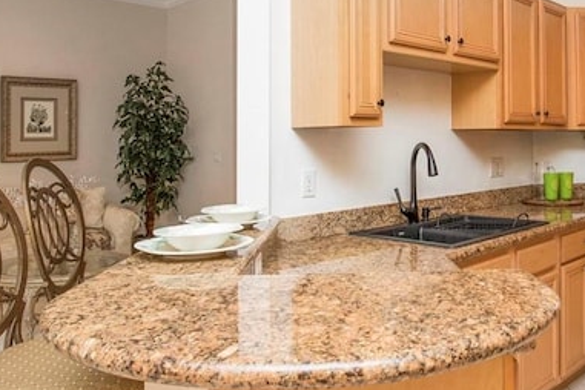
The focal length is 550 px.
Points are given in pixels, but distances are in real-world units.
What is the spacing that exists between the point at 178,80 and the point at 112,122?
2.78ft

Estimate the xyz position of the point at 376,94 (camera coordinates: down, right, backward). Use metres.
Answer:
(-0.40, 0.34, -2.16)

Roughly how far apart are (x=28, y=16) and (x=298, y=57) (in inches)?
184

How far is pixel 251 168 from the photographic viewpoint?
2258mm

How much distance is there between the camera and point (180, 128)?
605cm

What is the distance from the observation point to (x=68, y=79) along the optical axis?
615 centimetres

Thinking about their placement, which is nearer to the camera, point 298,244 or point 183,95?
point 298,244

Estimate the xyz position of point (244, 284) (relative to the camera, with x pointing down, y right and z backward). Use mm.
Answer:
(191, -98, -1244)

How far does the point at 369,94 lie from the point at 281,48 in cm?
41

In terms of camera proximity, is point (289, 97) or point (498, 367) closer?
point (498, 367)

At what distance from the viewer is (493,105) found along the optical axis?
2.81 m

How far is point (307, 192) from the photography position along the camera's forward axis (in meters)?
2.37

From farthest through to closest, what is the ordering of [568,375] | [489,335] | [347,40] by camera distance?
[568,375] > [347,40] > [489,335]

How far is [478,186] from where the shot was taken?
10.7ft

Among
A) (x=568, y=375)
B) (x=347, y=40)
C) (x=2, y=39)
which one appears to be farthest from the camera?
(x=2, y=39)

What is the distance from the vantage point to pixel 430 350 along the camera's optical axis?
2.61 feet

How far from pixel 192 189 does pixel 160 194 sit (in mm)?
405

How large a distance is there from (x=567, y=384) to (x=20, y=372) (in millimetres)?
2575

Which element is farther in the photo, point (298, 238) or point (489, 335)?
point (298, 238)

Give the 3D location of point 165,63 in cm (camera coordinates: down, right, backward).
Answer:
(-153, -145, -659)

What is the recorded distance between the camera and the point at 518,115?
9.59ft

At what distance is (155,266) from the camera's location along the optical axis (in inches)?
60.7

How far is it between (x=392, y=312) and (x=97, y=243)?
16.4 feet
